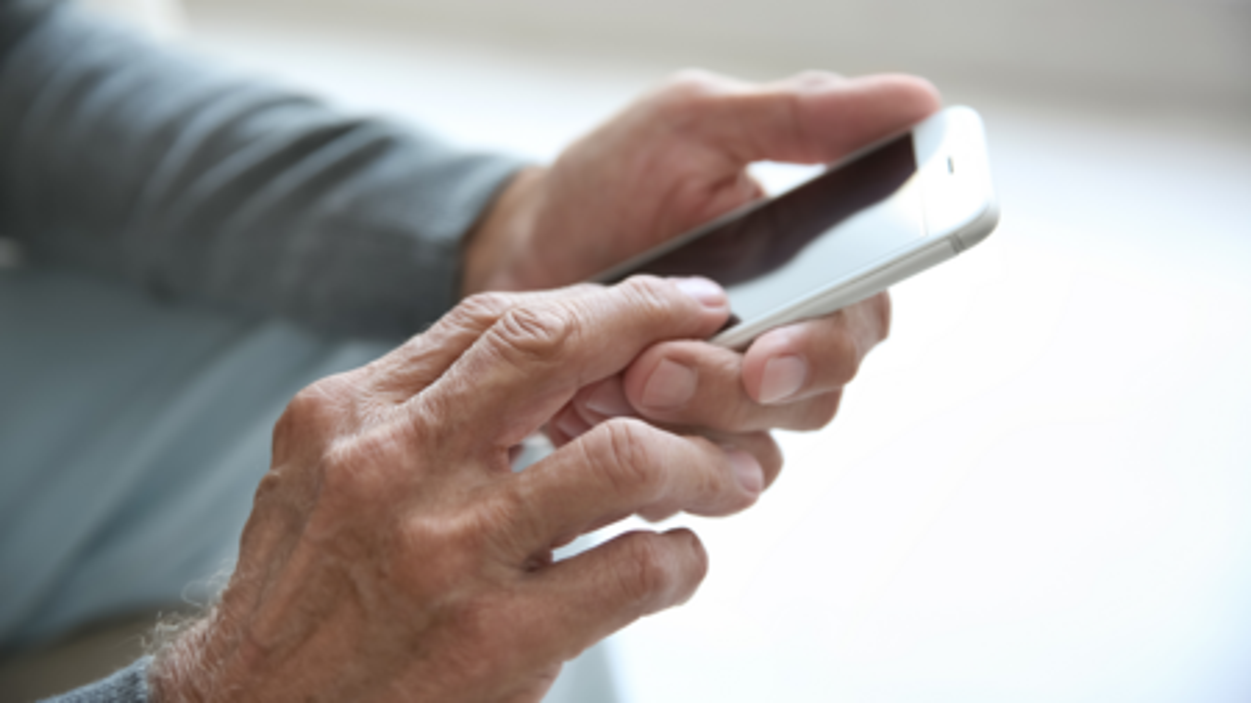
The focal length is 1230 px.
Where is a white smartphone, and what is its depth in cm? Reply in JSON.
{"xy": [840, 229], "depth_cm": 35.5}
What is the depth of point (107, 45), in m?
0.50
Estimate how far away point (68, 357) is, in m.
0.43
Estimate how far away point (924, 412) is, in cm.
47.9
